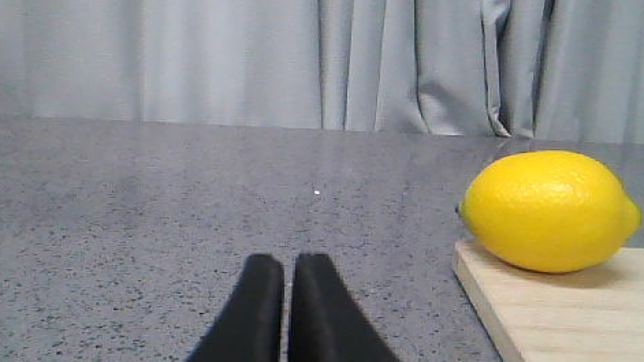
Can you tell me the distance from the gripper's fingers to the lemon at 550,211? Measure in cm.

27.0 cm

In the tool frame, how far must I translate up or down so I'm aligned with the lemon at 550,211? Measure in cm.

9.9 cm down

